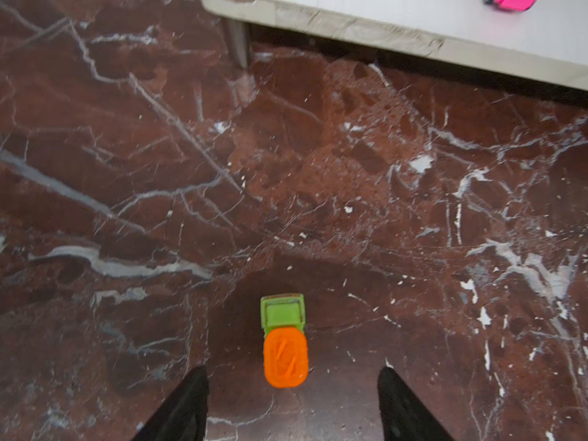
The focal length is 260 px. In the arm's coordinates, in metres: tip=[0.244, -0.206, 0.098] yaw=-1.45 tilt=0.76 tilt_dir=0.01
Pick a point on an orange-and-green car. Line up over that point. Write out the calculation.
Orange-and-green car: pixel (284, 345)
Going straight down, the gripper lands at: (283, 361)
Offset right in the picture ≈ 0.001 m
Offset up in the picture ≈ 0.008 m
Picture right, in the arm's axes = (cos(yaw), sin(yaw)) = (cos(-1.45), sin(-1.45)) = (0.121, -0.993)
Picture up, in the arm's axes = (-sin(yaw), cos(yaw)) = (0.993, 0.121)
Move = offset right × picture right + offset up × picture up = 0.001 × (0.121, -0.993) + 0.008 × (0.993, 0.121) = (0.008, 0.000) m
Target = tip + move = (0.244, -0.206) + (0.008, 0.000) = (0.252, -0.206) m
Length of the move = √(0.008² + 0.000²) = 0.008 m
Lined up to begin with (within 0.02 m)? 0.008 < 0.02, so yes
